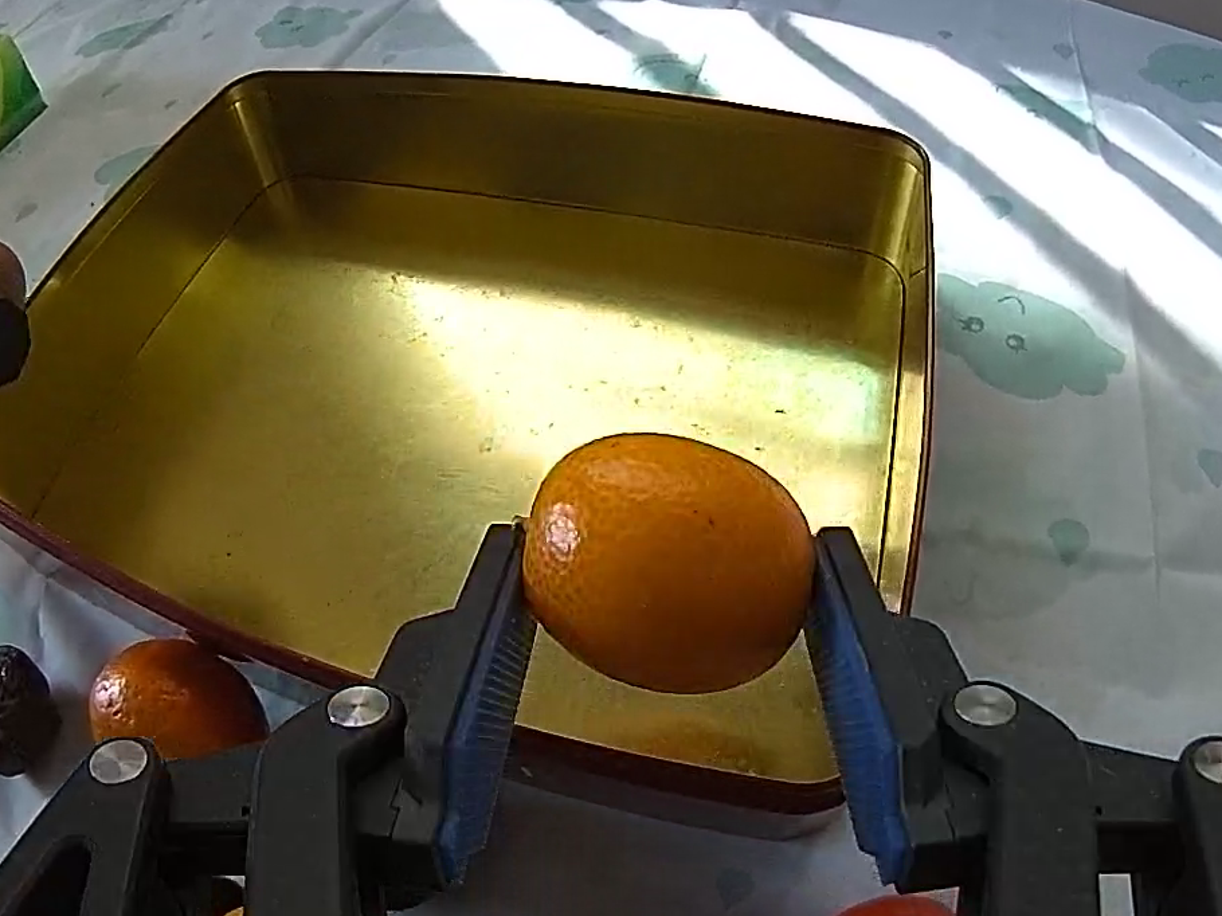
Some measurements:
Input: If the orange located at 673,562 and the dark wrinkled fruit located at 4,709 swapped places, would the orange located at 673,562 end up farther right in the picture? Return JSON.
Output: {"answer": "no"}
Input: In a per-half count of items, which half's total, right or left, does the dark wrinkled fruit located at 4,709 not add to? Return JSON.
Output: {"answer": "right"}
